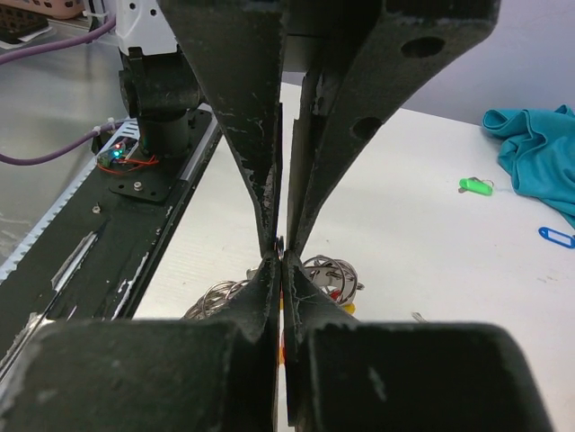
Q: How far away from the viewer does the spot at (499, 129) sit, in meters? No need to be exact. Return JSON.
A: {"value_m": 0.58}
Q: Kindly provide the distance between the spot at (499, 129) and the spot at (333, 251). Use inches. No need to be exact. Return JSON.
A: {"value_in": 15}
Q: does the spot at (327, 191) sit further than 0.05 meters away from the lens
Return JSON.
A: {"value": true}
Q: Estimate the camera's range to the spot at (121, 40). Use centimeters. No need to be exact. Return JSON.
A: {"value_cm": 34}
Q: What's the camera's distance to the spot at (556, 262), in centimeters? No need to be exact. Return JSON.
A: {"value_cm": 44}
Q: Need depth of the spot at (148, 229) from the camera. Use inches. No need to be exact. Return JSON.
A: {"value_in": 15}
